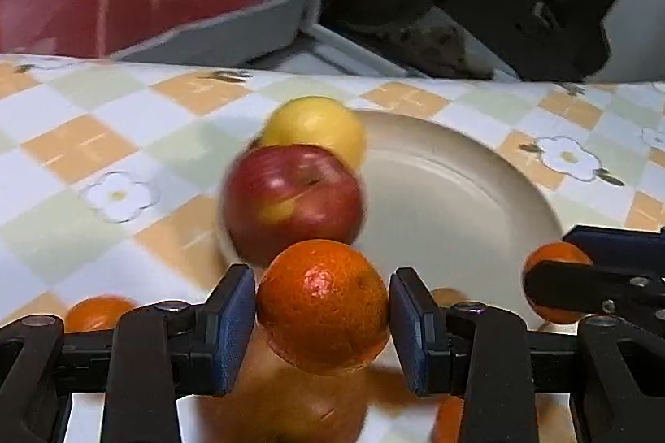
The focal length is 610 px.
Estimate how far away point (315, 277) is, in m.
0.151
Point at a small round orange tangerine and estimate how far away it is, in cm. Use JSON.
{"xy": [323, 304], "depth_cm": 14.8}
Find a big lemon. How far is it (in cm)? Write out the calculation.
Location: (306, 120)
Opposite edges: (271, 115), (365, 140)
Apparent size = √((365 - 271)² + (140 - 115)²) = 97 px
True size ≈ 5.6 cm
Depth = focal length · true size / apparent size = 610 · 5.6 / 97 = 35.2 cm
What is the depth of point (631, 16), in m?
1.348
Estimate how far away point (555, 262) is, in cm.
22.1
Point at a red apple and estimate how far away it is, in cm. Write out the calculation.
Location: (283, 194)
Opposite edges: (222, 217), (357, 180)
Apparent size = √((357 - 222)² + (217 - 180)²) = 140 px
True size ≈ 6.8 cm
Depth = focal length · true size / apparent size = 610 · 6.8 / 140 = 29.6 cm
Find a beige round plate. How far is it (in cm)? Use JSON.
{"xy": [450, 212], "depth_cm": 36.9}
